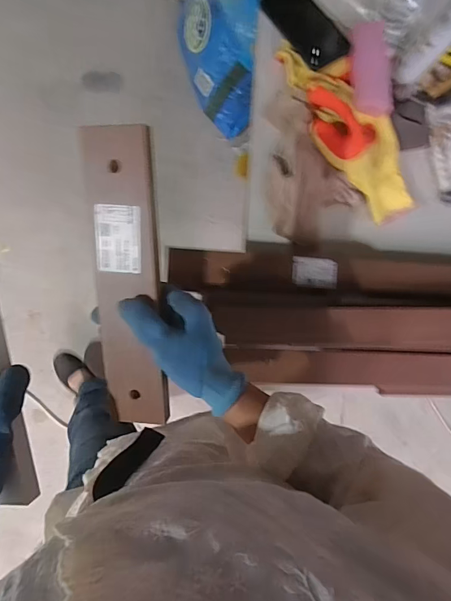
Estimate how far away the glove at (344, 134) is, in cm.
58.0
